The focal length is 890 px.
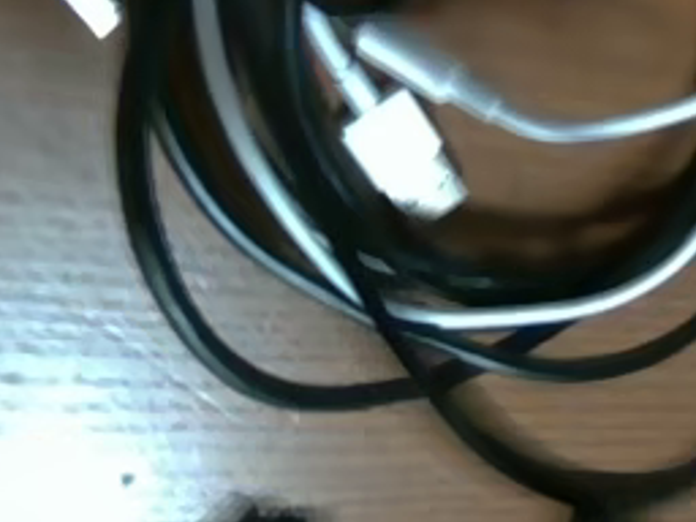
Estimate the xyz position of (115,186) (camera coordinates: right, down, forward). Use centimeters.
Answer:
(-3.8, -1.2, 15.0)

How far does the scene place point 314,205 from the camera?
0.15 metres

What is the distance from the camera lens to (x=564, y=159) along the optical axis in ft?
0.56

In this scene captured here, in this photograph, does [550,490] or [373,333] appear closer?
[373,333]

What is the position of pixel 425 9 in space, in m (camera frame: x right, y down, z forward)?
(0.014, -0.044, 0.153)

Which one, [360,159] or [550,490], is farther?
[550,490]

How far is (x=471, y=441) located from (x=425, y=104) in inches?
3.02

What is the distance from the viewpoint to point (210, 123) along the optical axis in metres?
0.15

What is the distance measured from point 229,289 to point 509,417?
0.07 meters

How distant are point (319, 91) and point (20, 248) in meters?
0.06

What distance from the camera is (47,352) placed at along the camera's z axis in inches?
6.23

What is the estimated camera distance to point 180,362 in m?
0.17

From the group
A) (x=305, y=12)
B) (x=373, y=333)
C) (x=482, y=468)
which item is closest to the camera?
(x=305, y=12)

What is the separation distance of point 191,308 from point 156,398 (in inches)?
0.75

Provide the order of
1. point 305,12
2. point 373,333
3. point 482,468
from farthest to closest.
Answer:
point 482,468 > point 373,333 > point 305,12

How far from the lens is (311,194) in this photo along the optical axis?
0.494ft

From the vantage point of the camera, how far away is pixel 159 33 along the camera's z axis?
5.41 inches

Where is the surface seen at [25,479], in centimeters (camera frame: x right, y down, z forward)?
(-5.7, 3.9, 16.6)

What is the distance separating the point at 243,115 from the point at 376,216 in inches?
1.22

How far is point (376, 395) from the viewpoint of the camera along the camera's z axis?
0.18 meters

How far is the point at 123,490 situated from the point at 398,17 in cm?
10.2

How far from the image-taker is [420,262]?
163 millimetres
